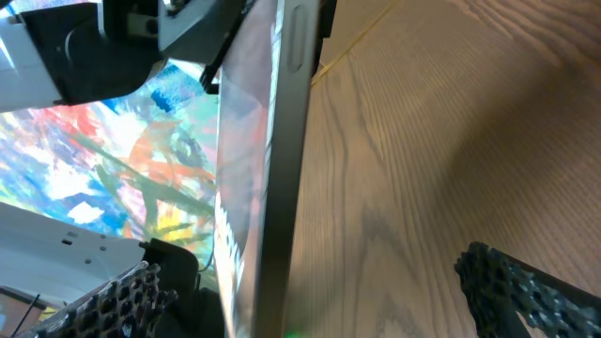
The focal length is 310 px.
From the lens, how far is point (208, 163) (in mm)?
956

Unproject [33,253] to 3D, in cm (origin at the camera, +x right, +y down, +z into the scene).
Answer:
(-22.8, 7.5, 26.0)

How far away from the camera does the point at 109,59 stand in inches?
7.25

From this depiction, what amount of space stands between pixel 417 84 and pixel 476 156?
16.8 cm

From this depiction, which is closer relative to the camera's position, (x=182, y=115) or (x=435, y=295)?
(x=435, y=295)

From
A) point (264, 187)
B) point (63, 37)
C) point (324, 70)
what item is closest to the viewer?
point (264, 187)

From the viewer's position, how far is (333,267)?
338mm

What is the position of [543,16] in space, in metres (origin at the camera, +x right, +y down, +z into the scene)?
(0.244, -0.150, 0.300)

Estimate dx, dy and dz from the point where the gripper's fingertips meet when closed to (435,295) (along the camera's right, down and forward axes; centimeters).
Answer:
(10.5, 6.3, 13.6)

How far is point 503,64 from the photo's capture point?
30.6 centimetres

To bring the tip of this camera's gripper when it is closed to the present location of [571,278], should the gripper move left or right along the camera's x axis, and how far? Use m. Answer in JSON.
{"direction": "right", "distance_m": 0.158}

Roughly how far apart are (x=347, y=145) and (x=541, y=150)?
0.854 ft

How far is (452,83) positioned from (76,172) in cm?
113.0

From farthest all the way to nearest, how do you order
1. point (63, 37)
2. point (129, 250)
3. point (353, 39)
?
1. point (353, 39)
2. point (129, 250)
3. point (63, 37)

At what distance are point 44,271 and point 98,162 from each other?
839 millimetres

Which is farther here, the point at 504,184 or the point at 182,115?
the point at 182,115

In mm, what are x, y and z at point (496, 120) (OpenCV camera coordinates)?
(181, -43, 275)

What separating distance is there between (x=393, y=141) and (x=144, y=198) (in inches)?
38.01

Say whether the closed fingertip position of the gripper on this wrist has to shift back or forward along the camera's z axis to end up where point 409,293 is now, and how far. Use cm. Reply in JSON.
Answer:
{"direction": "forward", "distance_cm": 15.4}

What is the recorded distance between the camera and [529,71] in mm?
276

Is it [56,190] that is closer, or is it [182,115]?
[182,115]

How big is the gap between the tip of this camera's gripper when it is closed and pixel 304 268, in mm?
297

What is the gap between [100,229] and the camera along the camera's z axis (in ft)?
3.90

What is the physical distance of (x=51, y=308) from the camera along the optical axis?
0.859 ft

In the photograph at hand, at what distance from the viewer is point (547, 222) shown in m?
0.20

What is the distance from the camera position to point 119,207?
110.6 cm

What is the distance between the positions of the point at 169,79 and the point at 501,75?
2.412 ft
